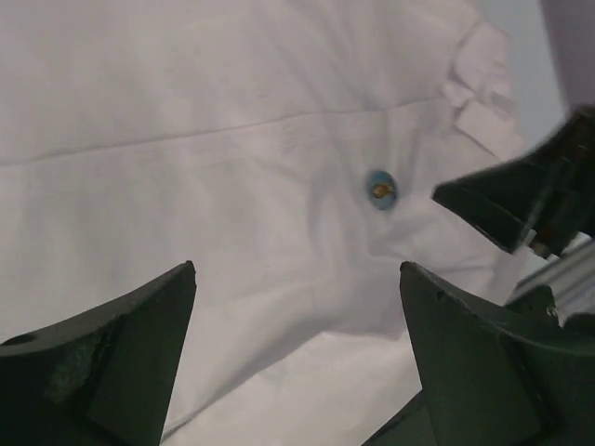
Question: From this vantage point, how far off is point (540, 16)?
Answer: 0.511 meters

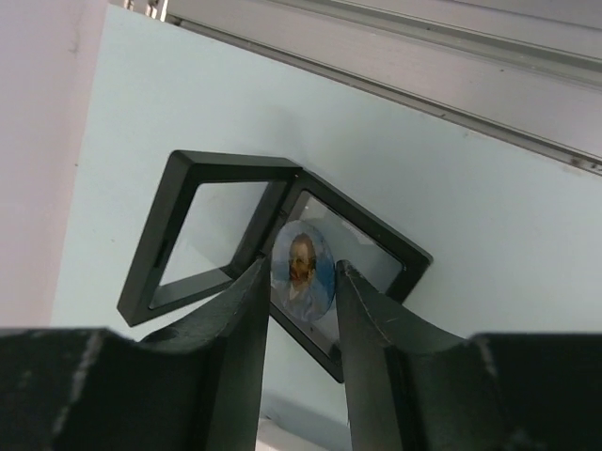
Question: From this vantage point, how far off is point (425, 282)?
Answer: 0.146 meters

